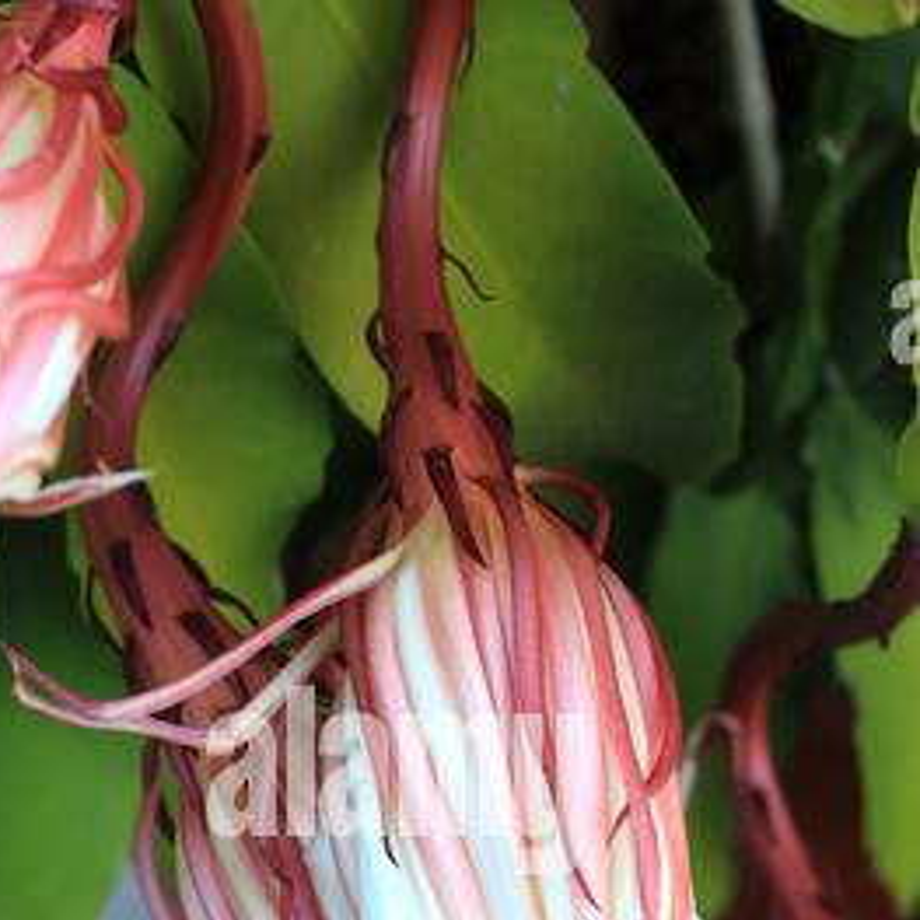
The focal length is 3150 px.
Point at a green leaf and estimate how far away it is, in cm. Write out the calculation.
Location: (708, 631)
Edge pixels: (704, 914), (722, 498)
Size in pixels = √((722 − 704)² + (914 − 498)²) = 416 px
True size ≈ 10.2 cm
Depth = focal length × true size ÷ size in pixels = 3150 × 10.2 ÷ 416 = 77.2 cm
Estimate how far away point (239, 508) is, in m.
0.636
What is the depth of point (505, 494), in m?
0.554
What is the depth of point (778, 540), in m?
0.783
